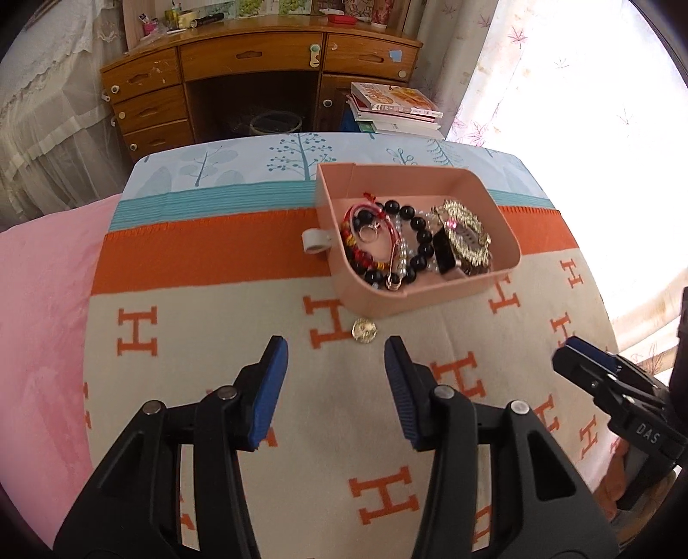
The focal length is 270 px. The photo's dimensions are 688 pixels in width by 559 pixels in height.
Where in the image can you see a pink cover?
(39, 327)

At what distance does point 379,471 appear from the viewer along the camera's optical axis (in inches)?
5.94

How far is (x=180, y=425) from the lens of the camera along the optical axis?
6.2cm

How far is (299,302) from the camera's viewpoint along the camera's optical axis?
8.26 inches

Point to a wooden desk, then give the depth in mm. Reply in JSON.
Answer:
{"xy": [258, 56], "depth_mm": 640}

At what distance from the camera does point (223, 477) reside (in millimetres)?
43

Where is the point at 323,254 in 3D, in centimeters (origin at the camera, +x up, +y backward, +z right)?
(1.4, -23.4, -1.3)

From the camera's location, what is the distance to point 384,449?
0.159 metres

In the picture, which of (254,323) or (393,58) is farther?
(393,58)

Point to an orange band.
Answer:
[207,254]

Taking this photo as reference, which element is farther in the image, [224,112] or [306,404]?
[224,112]

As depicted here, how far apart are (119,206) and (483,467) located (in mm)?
468

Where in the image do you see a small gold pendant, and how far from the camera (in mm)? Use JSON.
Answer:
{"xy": [364, 331], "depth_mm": 201}

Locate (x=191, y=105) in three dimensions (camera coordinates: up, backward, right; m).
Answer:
(0.629, -0.755, -0.560)

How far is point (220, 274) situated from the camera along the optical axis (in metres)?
0.212

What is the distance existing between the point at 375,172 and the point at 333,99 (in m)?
0.808

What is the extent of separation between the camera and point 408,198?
0.919ft

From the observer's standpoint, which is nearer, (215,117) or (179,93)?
(179,93)

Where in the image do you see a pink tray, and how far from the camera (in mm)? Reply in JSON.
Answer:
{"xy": [508, 241], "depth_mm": 225}

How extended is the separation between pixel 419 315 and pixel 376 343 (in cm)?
4.7

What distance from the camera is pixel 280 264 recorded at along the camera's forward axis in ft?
0.735

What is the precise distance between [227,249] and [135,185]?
7.30 inches
